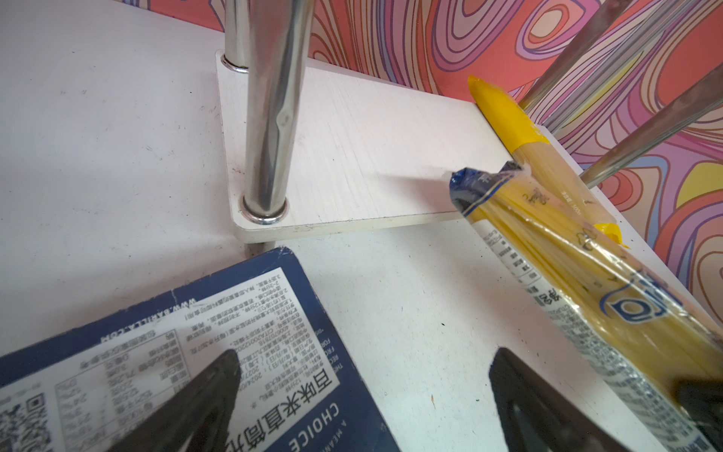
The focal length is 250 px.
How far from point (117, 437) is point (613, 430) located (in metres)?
0.410

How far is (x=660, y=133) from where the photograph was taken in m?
0.314

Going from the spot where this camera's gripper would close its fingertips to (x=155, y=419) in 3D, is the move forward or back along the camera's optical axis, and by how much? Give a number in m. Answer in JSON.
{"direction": "back", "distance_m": 0.030}

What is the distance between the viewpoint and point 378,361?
202 millimetres

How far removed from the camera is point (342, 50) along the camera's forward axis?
18.81 inches

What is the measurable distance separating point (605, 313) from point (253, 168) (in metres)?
0.235

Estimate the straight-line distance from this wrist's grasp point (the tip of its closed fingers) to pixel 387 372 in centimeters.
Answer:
12.2

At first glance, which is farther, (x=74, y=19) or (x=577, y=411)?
(x=74, y=19)

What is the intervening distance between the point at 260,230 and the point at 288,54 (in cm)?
9.8

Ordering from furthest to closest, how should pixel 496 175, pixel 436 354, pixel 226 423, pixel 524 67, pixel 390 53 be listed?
pixel 524 67
pixel 390 53
pixel 436 354
pixel 496 175
pixel 226 423

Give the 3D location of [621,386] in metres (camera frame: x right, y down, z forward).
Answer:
(0.170, 0.101, 0.165)

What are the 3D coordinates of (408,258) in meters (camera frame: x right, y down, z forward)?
(0.050, 0.037, 0.278)

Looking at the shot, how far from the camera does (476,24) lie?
0.510m

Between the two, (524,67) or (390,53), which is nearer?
(390,53)

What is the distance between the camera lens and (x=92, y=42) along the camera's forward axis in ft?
0.896

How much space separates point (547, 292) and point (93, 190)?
0.344 meters

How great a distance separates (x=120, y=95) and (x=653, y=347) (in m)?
0.469

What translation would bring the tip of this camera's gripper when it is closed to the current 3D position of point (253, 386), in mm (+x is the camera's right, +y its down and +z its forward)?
(-48, 17, 16)

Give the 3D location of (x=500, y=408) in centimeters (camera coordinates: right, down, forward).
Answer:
(4.7, 5.9, 8.6)

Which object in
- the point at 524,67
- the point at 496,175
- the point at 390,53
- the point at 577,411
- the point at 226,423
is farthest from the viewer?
the point at 524,67

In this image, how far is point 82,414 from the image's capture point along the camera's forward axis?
0.286 feet

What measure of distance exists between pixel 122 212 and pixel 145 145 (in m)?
0.070

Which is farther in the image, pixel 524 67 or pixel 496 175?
pixel 524 67

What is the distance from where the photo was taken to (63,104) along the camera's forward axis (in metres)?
0.223

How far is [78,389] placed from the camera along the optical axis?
90 mm

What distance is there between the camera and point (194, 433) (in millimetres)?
82

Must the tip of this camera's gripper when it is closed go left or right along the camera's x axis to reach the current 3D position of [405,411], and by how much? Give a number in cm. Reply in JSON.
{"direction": "right", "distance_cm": 3.2}
